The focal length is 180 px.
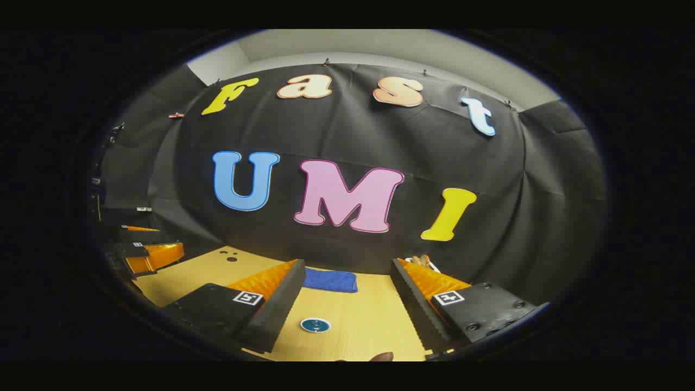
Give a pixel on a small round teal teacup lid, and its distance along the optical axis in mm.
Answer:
(316, 326), 396 mm

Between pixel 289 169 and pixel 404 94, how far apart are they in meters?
0.634

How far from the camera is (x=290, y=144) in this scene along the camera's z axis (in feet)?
2.113

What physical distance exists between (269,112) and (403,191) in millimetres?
704

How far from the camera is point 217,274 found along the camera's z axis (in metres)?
0.517

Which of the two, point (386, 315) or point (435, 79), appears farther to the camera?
point (435, 79)

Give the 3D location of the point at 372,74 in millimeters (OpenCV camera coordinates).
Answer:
(111, -675, 612)

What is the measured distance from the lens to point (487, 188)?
63.3 centimetres

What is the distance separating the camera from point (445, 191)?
0.646 meters

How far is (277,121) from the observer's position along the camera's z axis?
62.9 centimetres

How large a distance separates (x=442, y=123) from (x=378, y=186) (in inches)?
17.81

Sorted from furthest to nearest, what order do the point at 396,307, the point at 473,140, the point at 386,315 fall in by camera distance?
the point at 473,140 > the point at 396,307 > the point at 386,315

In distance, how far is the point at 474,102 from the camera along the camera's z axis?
1.932 ft

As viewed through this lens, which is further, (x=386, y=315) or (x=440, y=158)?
(x=440, y=158)

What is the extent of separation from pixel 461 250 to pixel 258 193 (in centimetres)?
96.6

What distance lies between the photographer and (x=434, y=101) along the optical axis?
0.614 meters

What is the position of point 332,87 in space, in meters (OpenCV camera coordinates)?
(-0.073, -0.572, 0.618)

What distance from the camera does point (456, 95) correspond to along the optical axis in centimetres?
60.2
